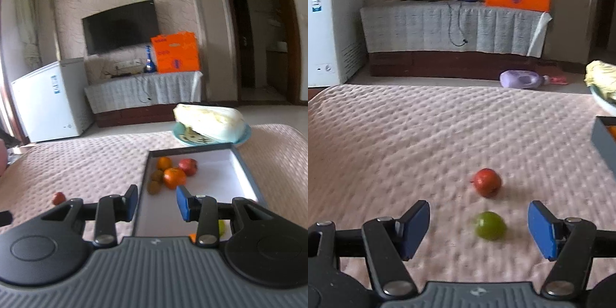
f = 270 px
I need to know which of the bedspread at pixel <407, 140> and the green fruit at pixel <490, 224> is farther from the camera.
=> bedspread
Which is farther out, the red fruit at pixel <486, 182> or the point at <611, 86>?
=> point at <611, 86>
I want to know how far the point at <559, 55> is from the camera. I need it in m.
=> 2.053
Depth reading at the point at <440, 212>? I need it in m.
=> 0.285
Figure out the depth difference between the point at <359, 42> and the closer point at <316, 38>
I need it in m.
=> 0.377
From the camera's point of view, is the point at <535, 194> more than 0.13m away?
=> Yes
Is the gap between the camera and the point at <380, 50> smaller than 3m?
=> Yes
